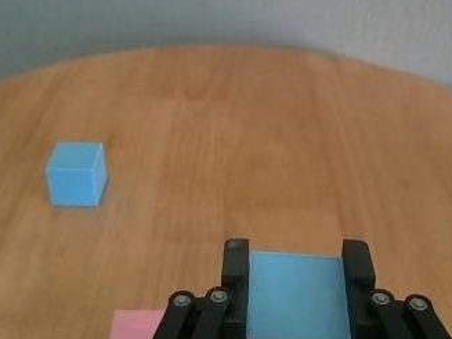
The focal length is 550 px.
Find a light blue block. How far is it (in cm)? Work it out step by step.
Pixel: (76, 176)
Edge pixels: (76, 141), (76, 206)
Size in the image = 206 - 141 = 65 px
Actual size ≈ 4.3 cm
Depth = focal length × actual size / size in the image = 550 × 4.3 / 65 = 36.4 cm
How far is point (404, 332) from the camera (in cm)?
13.0
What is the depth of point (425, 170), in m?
0.412
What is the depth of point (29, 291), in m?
0.300
